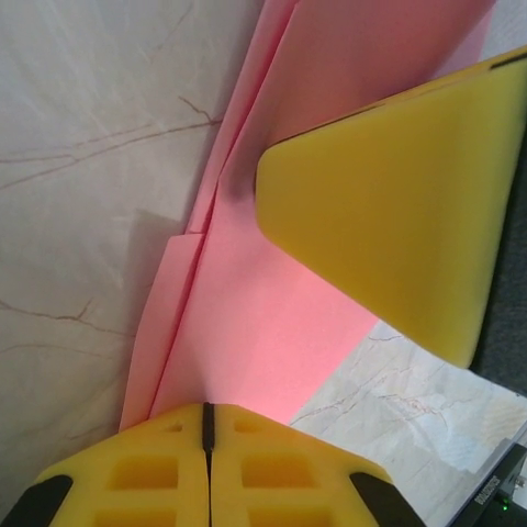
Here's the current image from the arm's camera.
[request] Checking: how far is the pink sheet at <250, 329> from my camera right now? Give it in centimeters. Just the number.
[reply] 9.6
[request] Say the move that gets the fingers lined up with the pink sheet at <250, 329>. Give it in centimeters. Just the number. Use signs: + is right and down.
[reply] 1.0, -1.7
